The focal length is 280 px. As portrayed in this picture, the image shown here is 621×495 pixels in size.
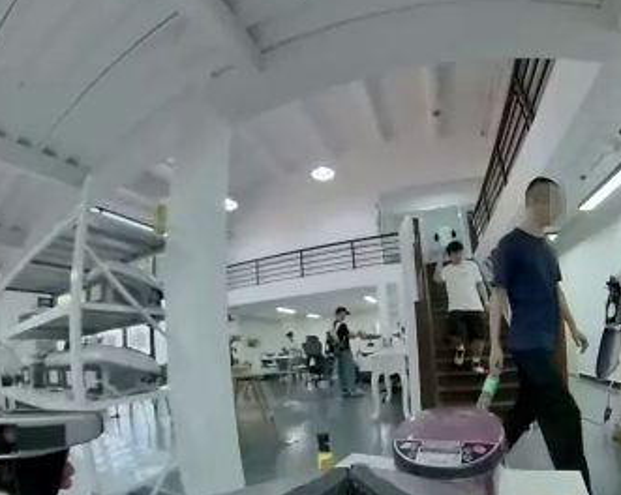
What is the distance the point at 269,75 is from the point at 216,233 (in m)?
0.94

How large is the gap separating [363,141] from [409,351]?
6300 mm

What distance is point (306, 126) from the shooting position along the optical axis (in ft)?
22.87

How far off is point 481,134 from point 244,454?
849.8cm

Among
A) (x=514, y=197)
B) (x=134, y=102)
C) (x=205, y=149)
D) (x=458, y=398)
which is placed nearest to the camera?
(x=205, y=149)

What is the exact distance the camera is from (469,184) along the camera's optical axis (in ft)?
22.73

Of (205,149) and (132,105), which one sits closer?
(205,149)

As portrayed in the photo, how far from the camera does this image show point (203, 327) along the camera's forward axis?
1357 mm

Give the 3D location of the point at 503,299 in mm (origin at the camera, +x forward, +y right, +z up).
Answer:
(1172, 933, -206)

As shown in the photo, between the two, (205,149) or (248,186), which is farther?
(248,186)

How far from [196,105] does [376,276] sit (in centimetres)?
586.2

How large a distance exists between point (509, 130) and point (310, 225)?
5591mm

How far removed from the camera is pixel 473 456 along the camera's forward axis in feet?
1.19

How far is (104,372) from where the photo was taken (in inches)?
41.90

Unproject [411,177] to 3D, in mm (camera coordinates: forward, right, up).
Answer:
(7449, 2628, 1960)

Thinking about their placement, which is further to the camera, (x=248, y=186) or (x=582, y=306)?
(x=248, y=186)

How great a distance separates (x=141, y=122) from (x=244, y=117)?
2.835 ft

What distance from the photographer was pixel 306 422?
299.6cm

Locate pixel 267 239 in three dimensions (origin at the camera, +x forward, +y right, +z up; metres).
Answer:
(8.424, -1.246, 0.262)

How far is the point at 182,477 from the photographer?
3.522ft

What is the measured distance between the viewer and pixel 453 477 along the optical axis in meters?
0.35

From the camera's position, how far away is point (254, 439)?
8.414 feet

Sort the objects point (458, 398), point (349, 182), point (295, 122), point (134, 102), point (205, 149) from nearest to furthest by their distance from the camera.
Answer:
point (205, 149)
point (134, 102)
point (458, 398)
point (295, 122)
point (349, 182)
